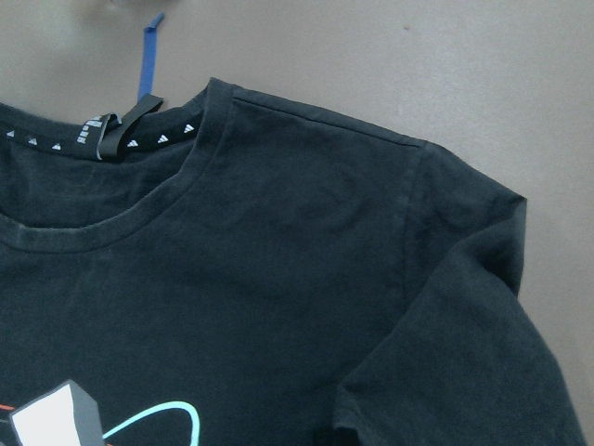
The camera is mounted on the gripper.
- What's the straight distance from the point at (562, 227) over to the point at (70, 407)? (Unit: centimetres)
= 29.5
- The point at (556, 178) is how far from the camera? (Unit: centimetres)
= 24.9
- What's the camera's distance to the point at (464, 36)? (Unit: centimetres)
= 28.6
- What depth would a depth sensor at the camera report for the point at (563, 99)? (Unit: centimetres)
= 26.3
- Estimate the extra distance from the camera to the point at (231, 32) compared with the point at (562, 227). (Unit: centimetres)
= 7.2
- How far is the point at (155, 61) from where the picture was taken? (Unit: centimetres)
= 31.2
- I want to know how far the point at (556, 178) is from the point at (231, 32). (Unit: centimetres)
= 23.7
